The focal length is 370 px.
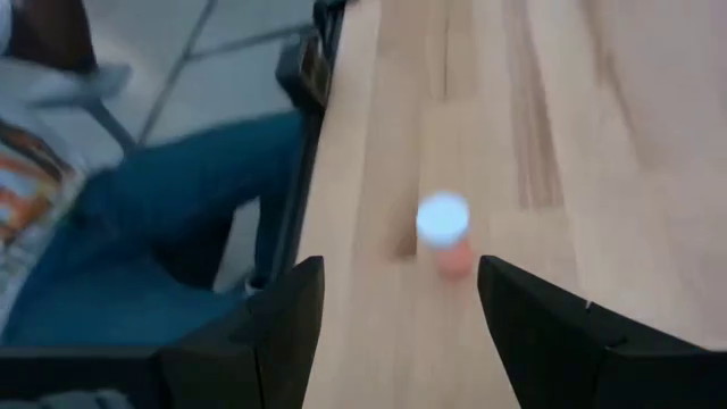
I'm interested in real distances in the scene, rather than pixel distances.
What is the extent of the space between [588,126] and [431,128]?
0.108 meters

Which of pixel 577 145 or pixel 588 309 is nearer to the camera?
pixel 588 309

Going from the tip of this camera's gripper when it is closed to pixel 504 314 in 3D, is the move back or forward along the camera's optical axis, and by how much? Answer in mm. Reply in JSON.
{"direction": "back", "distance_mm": 21}

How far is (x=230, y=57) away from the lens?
2.133 m

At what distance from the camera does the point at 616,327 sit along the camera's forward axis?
63mm

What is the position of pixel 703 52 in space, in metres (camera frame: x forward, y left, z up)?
(0.240, -0.223, 0.101)

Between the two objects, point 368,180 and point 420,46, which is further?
point 420,46

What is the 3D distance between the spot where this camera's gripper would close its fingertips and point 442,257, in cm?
11.2

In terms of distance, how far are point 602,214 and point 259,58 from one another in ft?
6.896

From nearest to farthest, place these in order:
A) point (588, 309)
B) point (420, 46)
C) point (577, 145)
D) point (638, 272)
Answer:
1. point (588, 309)
2. point (638, 272)
3. point (577, 145)
4. point (420, 46)

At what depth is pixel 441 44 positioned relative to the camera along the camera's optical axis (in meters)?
0.330

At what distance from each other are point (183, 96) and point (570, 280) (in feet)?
7.649

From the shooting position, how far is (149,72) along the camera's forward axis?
238.4 cm

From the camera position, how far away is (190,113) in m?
1.990

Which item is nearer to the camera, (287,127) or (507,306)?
(507,306)

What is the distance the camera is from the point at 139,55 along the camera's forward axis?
254.5 centimetres

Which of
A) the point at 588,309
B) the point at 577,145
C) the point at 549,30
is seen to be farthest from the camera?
the point at 549,30

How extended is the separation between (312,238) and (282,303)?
20.5 centimetres

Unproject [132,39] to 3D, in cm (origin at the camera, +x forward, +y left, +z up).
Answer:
(272.3, 174.6, 125.2)

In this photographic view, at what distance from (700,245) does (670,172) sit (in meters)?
0.046

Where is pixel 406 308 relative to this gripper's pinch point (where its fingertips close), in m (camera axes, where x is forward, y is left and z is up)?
(0.119, -0.015, -0.045)

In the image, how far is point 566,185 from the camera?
0.229 m

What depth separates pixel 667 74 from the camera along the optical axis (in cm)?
24.2

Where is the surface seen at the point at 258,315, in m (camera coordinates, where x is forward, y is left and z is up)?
(0.068, 0.020, -0.020)

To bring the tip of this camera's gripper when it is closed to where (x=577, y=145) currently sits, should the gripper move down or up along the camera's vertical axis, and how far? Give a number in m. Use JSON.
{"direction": "up", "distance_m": 0.058}

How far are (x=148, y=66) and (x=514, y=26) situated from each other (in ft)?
9.012

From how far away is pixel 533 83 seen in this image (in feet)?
0.904
